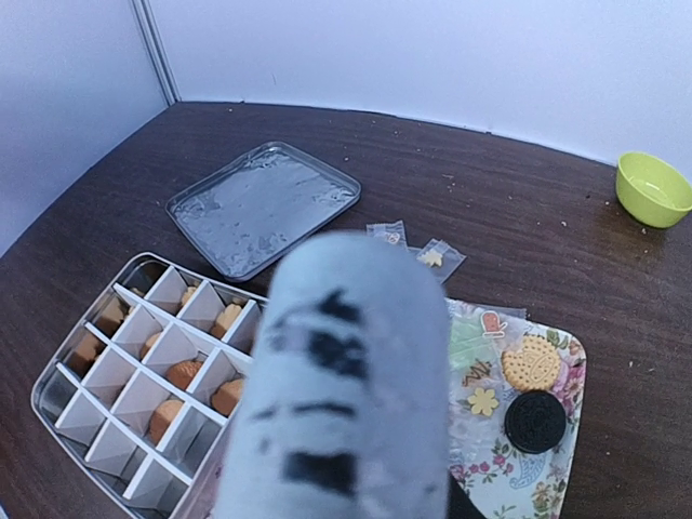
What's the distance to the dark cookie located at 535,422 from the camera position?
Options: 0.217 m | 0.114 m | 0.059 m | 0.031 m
0.217 m
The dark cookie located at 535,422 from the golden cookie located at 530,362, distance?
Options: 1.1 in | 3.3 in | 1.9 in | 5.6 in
1.9 in
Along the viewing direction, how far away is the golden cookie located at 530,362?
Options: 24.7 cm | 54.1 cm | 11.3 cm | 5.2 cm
24.7 cm
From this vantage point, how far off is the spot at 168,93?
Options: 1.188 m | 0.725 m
0.725 m
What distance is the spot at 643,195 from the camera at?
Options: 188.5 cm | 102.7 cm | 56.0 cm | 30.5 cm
30.5 cm
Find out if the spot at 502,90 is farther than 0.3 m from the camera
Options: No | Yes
Yes
